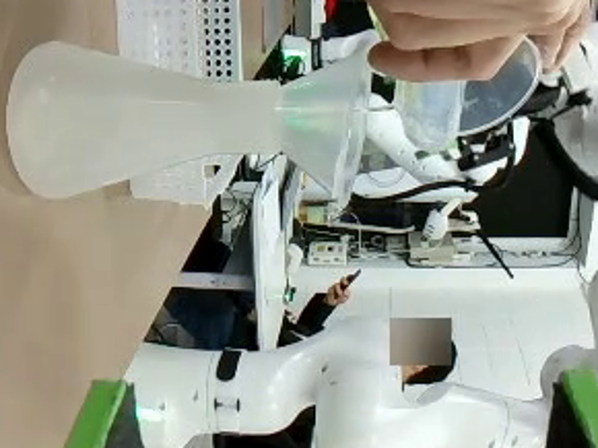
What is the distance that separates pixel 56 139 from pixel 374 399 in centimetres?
59.1

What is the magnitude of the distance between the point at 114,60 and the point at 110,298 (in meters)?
0.254

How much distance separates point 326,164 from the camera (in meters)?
0.412

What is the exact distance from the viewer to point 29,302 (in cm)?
47.6

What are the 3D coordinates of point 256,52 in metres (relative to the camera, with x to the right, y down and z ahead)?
(-0.118, -0.467, 2.004)

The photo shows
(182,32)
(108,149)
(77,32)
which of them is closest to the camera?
(108,149)

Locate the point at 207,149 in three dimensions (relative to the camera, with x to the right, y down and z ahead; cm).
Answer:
(-5.6, -4.5, 44.9)

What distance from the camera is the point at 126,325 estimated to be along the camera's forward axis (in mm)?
677

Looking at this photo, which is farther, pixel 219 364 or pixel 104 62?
pixel 219 364

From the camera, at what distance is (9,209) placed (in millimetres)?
446

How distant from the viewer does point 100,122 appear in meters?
0.435

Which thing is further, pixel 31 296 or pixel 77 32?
pixel 77 32

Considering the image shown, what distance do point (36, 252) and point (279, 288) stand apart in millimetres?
1890

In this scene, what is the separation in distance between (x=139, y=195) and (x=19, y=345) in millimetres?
252

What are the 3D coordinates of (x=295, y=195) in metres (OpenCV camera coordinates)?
(-0.012, -0.102, 2.649)

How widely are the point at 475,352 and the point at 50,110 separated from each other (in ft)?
13.195

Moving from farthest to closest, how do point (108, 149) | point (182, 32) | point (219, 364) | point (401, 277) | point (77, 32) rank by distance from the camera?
1. point (401, 277)
2. point (219, 364)
3. point (182, 32)
4. point (77, 32)
5. point (108, 149)

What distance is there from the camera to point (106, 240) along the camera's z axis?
626mm

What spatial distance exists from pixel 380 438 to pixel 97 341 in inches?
16.50

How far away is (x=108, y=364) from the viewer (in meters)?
0.627

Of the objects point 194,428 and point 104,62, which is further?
point 194,428

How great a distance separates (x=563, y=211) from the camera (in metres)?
5.036

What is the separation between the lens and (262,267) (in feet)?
6.996
